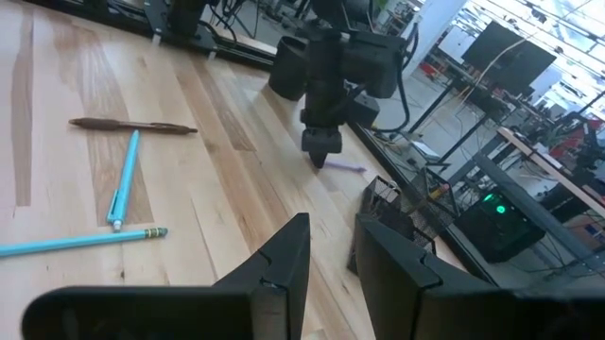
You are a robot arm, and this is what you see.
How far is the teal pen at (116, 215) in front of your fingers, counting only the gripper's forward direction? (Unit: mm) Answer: About 145mm.
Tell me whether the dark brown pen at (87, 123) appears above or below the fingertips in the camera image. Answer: Above.
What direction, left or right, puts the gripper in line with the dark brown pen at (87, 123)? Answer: Left.
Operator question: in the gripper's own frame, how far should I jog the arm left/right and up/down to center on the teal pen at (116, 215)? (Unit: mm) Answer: 178mm left / 77mm down.
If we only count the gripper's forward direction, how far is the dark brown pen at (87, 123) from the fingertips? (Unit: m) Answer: About 0.232m.
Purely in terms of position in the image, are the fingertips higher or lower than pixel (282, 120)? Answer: Lower.
